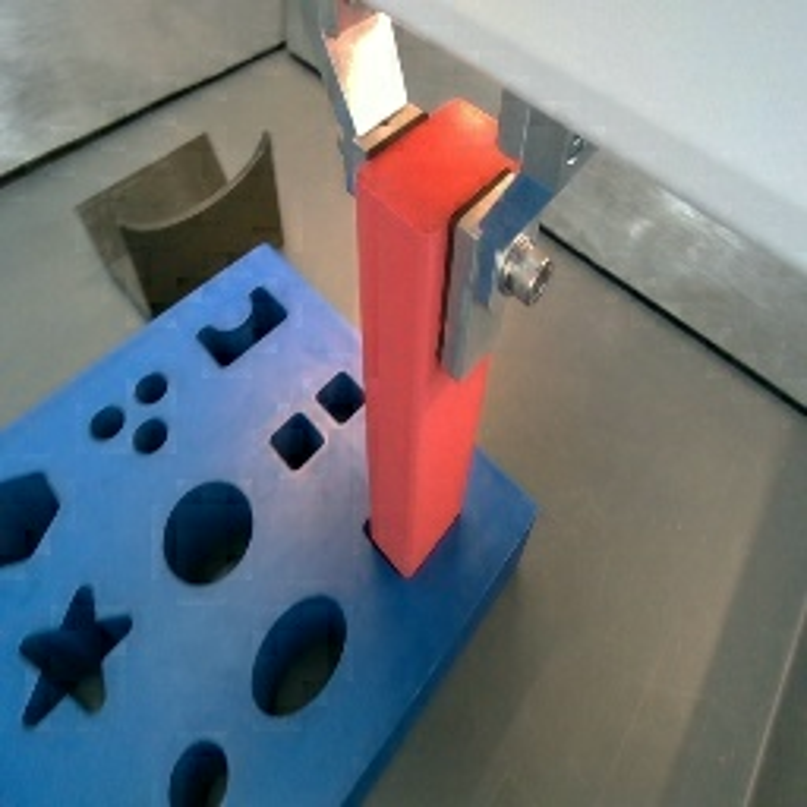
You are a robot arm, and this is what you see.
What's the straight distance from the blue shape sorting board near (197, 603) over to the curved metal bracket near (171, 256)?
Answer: About 20.3 cm
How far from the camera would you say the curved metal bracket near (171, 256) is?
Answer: About 34.6 cm
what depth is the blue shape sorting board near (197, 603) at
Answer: About 22.2 cm
